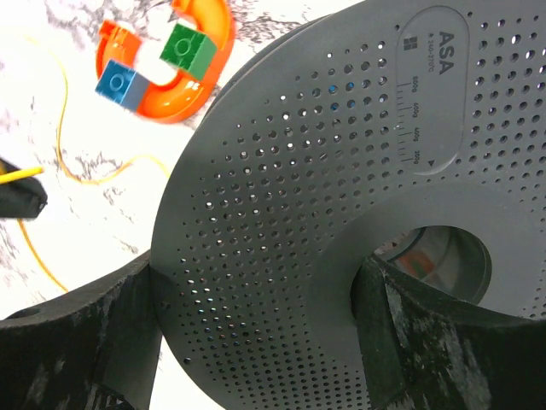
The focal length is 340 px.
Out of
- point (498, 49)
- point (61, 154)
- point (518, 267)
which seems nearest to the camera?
point (498, 49)

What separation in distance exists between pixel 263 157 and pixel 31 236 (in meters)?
0.36

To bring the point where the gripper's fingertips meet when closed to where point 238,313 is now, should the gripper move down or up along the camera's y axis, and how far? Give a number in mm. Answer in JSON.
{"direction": "down", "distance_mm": 19}

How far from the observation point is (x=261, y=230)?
0.11 meters

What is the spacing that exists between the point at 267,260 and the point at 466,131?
0.07 m

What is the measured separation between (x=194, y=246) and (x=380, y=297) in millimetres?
60

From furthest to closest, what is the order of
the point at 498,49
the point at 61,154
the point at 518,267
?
the point at 61,154 → the point at 518,267 → the point at 498,49

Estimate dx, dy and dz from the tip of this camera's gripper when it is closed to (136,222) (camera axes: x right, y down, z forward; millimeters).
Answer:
(-121, -5, 159)

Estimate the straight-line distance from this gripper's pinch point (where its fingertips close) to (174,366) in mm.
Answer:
198

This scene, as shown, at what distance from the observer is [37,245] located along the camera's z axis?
345 millimetres

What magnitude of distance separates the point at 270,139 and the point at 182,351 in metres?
0.09

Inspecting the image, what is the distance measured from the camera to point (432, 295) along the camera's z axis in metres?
0.09

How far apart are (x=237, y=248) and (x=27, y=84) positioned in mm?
395

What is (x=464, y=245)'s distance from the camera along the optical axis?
122mm

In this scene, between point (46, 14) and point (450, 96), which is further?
point (46, 14)

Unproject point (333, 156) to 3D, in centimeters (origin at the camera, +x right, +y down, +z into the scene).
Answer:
(1.7, -1.4, 9.7)

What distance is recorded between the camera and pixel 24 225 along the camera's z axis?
352 millimetres

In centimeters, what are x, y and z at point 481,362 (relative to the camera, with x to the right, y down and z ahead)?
(3.3, 2.5, 5.3)

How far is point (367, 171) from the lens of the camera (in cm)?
9.9

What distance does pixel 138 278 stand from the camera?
10.5cm

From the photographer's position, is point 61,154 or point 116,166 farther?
point 61,154

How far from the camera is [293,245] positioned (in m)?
0.11

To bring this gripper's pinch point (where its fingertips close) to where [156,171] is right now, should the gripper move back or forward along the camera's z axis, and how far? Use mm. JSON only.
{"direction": "forward", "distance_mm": 155}

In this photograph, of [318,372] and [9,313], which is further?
[9,313]

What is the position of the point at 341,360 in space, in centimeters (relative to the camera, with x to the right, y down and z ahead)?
(2.7, 6.2, 13.5)

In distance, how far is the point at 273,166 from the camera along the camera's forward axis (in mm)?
97
